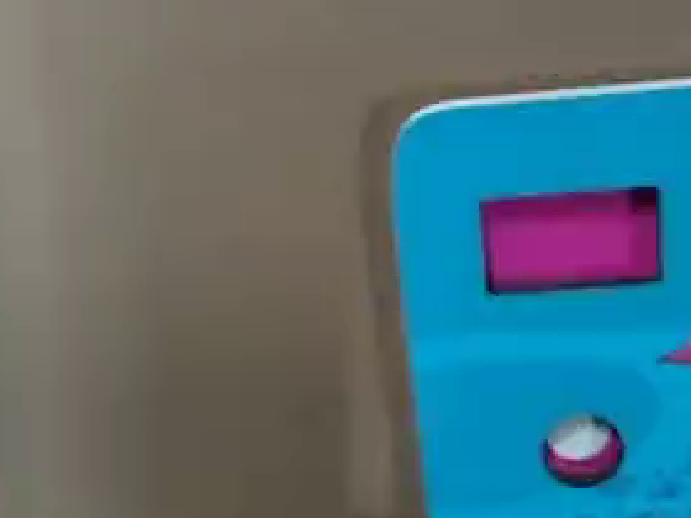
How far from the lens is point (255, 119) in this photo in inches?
5.33

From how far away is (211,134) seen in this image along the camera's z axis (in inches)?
5.39

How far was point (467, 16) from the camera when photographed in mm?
127

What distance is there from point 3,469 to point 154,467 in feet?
0.081

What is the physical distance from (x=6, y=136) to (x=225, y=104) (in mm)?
32

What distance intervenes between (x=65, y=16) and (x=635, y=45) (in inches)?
3.03

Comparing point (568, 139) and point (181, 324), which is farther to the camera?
point (181, 324)

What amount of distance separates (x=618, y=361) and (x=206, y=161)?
6.4 centimetres

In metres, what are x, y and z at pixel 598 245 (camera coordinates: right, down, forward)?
(0.034, -0.002, 0.126)

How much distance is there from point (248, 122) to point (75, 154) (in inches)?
1.01

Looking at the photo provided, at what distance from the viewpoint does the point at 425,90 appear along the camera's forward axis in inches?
5.13

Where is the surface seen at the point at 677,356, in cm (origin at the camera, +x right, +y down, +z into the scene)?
(4.6, 1.3, 12.8)

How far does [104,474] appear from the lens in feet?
0.508

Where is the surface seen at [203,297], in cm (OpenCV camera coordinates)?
(-2.1, 0.6, 14.4)

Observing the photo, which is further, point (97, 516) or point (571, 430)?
point (97, 516)

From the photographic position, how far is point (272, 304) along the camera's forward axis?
0.468 ft

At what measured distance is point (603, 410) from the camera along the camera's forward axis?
0.132 m

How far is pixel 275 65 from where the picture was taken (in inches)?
5.23

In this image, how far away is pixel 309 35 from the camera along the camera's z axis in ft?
0.429

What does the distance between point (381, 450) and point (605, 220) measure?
5.0 cm

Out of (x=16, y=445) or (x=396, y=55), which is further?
(x=16, y=445)
